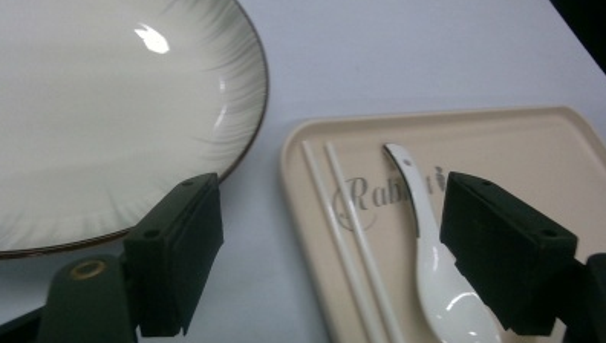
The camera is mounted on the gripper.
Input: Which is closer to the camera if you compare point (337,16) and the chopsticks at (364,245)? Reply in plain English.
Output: I'd say the chopsticks at (364,245).
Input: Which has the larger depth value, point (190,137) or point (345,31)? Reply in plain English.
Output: Point (345,31) is further.
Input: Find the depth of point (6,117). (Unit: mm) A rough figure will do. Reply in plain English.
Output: Estimated at 141 mm.
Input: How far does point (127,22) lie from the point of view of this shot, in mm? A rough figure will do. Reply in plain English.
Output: Its depth is about 186 mm.
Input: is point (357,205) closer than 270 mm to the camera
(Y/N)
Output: Y
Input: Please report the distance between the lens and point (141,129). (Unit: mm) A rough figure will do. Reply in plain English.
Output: Close to 163 mm.
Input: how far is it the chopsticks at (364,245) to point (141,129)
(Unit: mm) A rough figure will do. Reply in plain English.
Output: 131 mm or so.
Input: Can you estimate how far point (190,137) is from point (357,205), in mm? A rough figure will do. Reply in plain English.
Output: Roughly 100 mm in a straight line.
